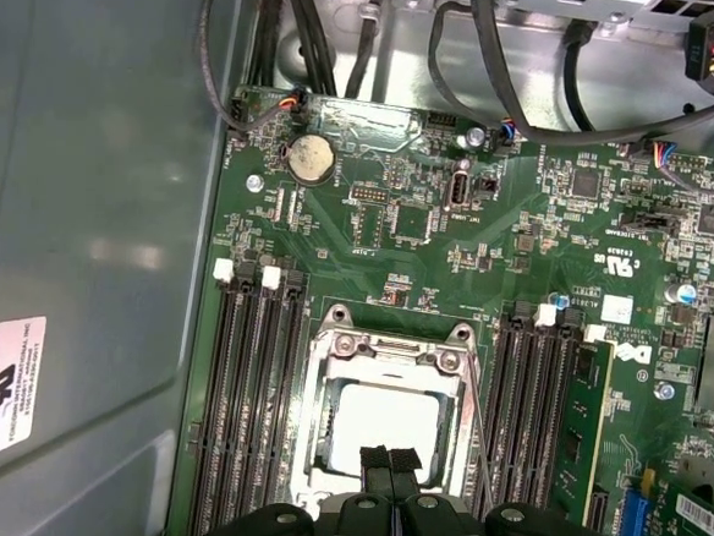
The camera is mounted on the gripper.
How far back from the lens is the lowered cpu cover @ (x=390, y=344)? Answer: 20.9 cm
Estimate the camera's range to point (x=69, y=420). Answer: 13.3 cm
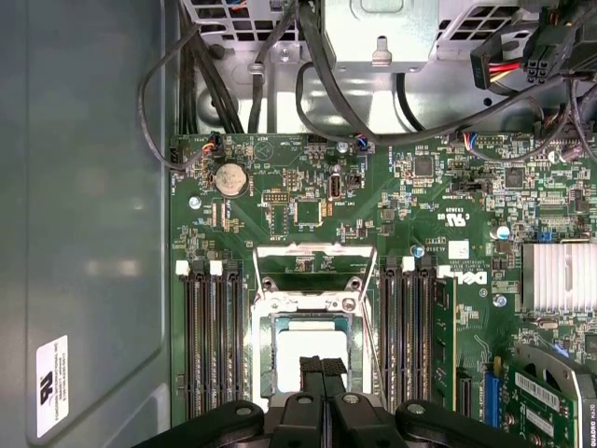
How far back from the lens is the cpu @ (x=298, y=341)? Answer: 22.7 cm
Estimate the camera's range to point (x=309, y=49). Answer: 16.5 cm
